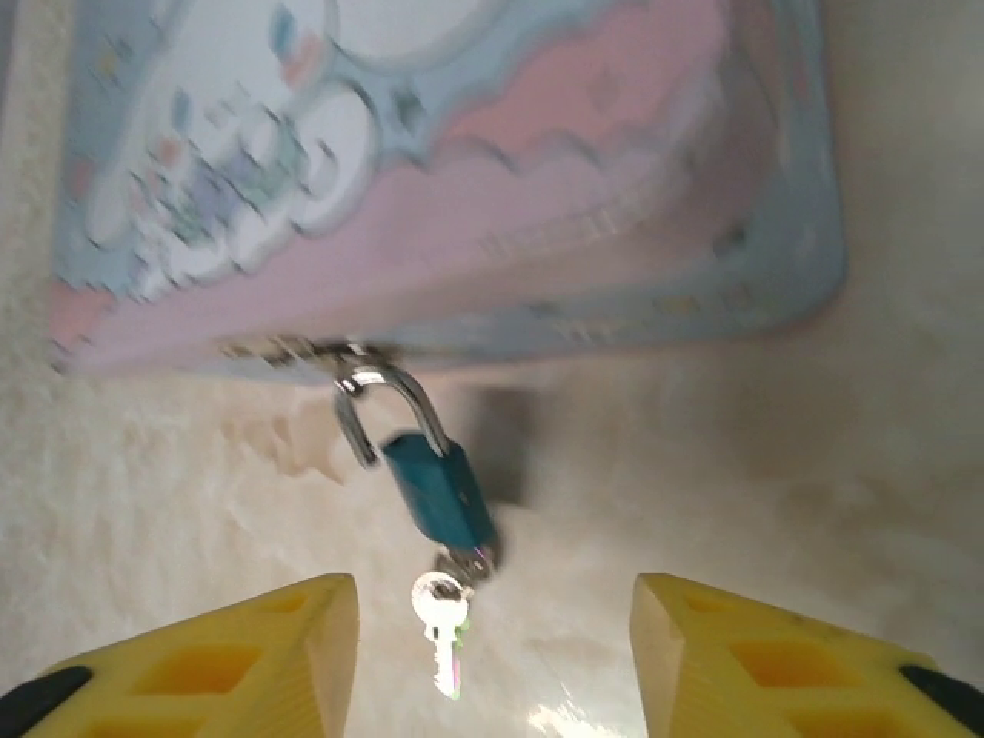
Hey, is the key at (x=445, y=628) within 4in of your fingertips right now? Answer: yes
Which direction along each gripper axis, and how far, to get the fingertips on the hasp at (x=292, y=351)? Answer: 1.4in to the left / 1.1in up / 1.2in forward
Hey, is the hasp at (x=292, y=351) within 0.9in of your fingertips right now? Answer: no
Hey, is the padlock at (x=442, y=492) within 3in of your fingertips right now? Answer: yes
